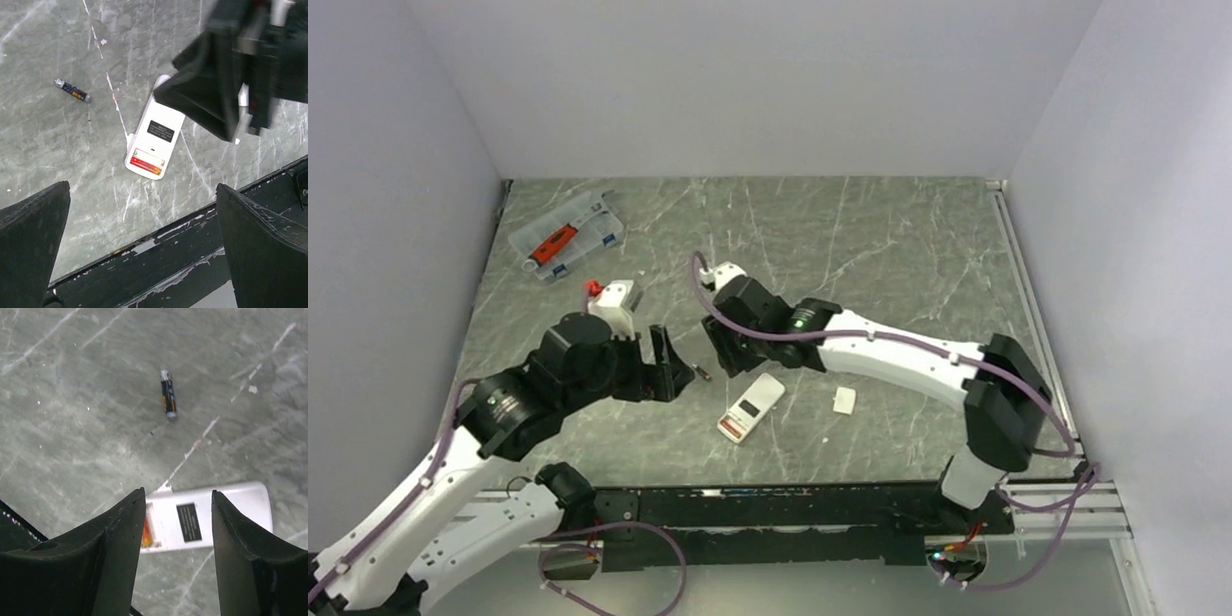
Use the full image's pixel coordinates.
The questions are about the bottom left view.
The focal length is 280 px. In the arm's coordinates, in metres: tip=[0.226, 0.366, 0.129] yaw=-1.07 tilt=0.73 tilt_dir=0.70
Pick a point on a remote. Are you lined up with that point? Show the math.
Remote: pixel (252, 504)
Going straight down, the gripper lands at: (203, 461)
Gap right in the picture ≈ 0.045 m
Gap up in the picture ≈ -0.035 m
Picture right, in the arm's axes = (cos(yaw), sin(yaw)) = (cos(-1.07), sin(-1.07)) = (0.480, -0.877)
Picture up, in the arm's axes = (-sin(yaw), cos(yaw)) = (0.877, 0.480)
Move = gap right × picture right + gap up × picture up = 0.045 × (0.480, -0.877) + (-0.035) × (0.877, 0.480) = (-0.009, -0.056) m
Goal = tip + move = (0.226, 0.366) + (-0.009, -0.056) = (0.217, 0.310) m
Distance to move = √((-0.009)² + (-0.056)²) = 0.057 m
Lined up (within 0.02 m)? 0.057 ≥ 0.02, so no
